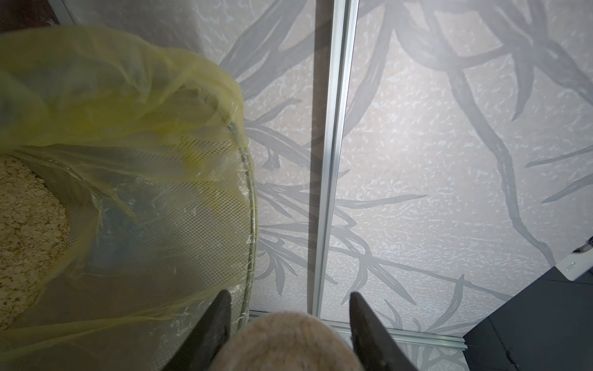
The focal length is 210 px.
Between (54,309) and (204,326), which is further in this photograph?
(54,309)

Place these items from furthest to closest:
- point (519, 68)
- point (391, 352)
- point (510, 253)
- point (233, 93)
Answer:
point (510, 253) → point (519, 68) → point (233, 93) → point (391, 352)

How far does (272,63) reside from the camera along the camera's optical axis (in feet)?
1.053

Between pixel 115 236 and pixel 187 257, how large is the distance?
0.098 meters

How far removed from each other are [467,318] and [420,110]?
749 millimetres

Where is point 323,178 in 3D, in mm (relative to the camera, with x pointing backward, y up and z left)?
(-386, 10, -52)

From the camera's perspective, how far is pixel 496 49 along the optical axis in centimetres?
27.8

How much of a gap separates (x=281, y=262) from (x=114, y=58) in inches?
25.21

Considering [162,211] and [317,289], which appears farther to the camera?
[317,289]

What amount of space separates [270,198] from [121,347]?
0.331m

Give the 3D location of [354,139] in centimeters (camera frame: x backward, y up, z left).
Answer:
(-38.0, 7.7, -10.8)

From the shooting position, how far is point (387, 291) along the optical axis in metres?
0.673

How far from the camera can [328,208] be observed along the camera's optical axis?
43.2cm

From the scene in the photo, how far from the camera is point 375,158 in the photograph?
1.304 ft

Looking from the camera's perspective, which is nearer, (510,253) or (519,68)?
(519,68)

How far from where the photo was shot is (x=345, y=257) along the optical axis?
23.36 inches

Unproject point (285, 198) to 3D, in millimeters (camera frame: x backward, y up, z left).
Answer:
(-489, -32, 23)

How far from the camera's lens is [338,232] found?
0.535 metres

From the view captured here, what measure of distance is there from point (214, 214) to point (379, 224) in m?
0.392

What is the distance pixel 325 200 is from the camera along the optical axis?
41.9 centimetres

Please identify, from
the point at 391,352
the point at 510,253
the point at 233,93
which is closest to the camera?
the point at 391,352

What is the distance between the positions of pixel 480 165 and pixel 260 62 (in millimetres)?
421

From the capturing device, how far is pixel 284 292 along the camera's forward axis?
766 millimetres
